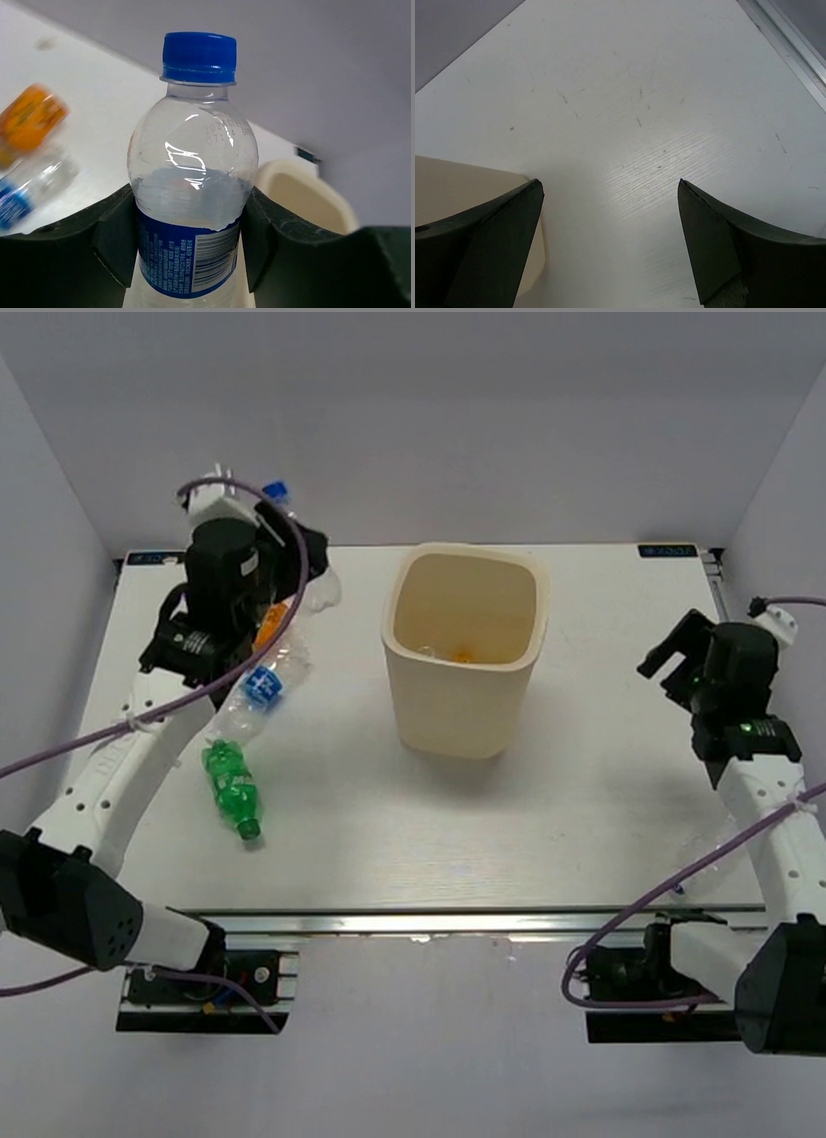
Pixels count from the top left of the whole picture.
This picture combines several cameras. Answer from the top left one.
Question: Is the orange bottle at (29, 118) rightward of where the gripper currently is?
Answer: No.

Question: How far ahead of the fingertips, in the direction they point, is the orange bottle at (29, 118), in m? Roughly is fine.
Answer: About 0.17 m.

